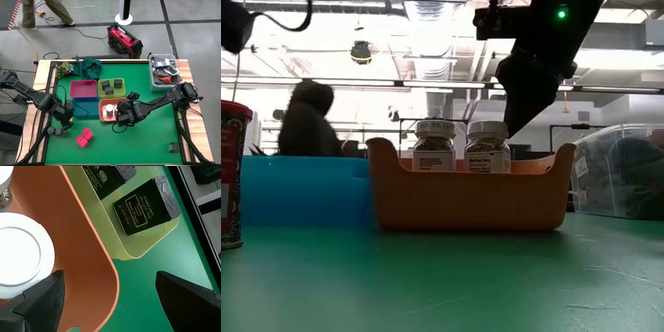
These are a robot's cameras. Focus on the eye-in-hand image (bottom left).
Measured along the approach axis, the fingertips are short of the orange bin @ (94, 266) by 6.2 cm.
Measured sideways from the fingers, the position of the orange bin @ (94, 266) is 1.3 cm left.
